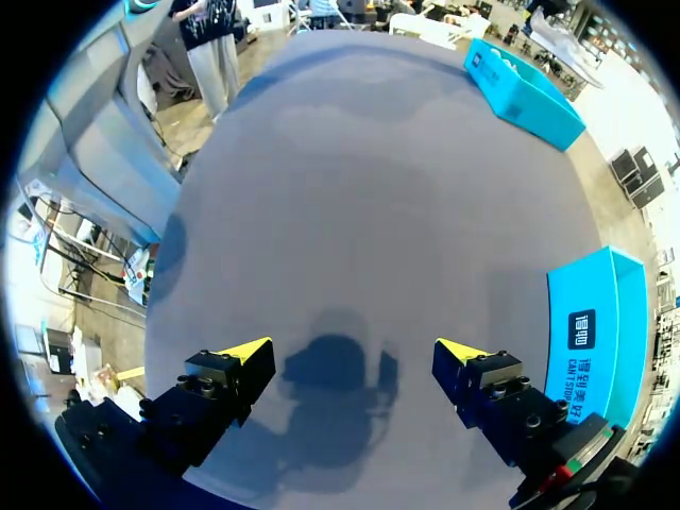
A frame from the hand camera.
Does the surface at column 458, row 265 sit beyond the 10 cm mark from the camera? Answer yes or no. Yes.
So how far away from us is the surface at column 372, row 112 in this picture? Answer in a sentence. I'd say 35.3 cm.
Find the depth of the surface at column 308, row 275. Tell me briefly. Roughly 26.0 cm from the viewpoint.
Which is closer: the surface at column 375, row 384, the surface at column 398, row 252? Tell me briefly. Should be the surface at column 375, row 384.
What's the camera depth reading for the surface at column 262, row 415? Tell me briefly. Roughly 20.6 cm.
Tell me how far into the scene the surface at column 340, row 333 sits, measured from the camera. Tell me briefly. Maybe 24.3 cm.
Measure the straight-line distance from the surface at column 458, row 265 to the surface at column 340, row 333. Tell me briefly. Around 17.3 cm, point to point.
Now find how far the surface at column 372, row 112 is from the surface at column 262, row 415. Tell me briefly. Estimated: 51.1 cm.
